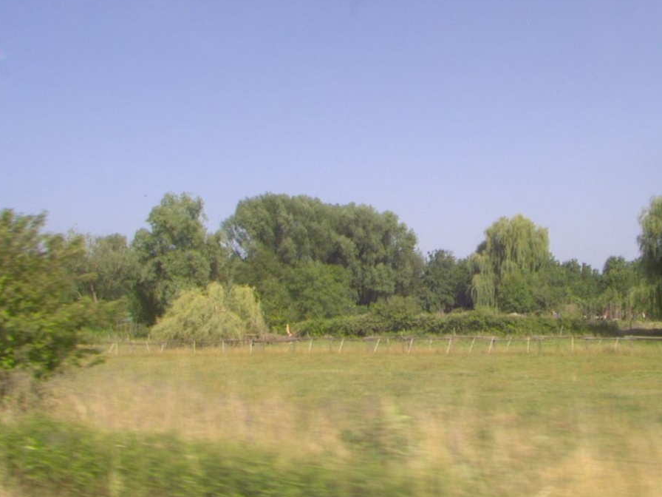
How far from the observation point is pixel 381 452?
6382mm

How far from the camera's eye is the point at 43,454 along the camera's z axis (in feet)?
23.6

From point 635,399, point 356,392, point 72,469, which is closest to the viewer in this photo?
point 72,469

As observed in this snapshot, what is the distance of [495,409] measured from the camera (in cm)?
2108

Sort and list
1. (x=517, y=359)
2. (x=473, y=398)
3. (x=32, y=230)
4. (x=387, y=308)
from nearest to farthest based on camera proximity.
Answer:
(x=32, y=230)
(x=473, y=398)
(x=517, y=359)
(x=387, y=308)

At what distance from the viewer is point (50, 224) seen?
12449 millimetres

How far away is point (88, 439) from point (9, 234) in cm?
555

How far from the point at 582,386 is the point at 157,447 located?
24.5m

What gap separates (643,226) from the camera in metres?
56.2

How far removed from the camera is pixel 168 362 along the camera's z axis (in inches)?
2041

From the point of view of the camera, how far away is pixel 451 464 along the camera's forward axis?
41.9 feet

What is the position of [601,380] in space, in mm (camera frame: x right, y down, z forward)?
(11642, 5406, 29689)

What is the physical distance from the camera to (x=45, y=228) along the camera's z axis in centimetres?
1140

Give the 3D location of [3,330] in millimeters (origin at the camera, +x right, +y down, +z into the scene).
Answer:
(-4470, 1136, 10615)

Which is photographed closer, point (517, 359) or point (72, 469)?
point (72, 469)

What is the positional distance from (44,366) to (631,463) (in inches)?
388

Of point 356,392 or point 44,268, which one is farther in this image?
point 356,392

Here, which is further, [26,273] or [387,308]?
[387,308]

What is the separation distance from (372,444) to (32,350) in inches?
271

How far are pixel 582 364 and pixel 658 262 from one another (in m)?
24.2

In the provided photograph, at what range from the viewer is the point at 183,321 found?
2749 inches

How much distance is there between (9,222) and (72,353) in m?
2.19

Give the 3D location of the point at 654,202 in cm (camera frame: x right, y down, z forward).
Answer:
(2681, -374, 5801)
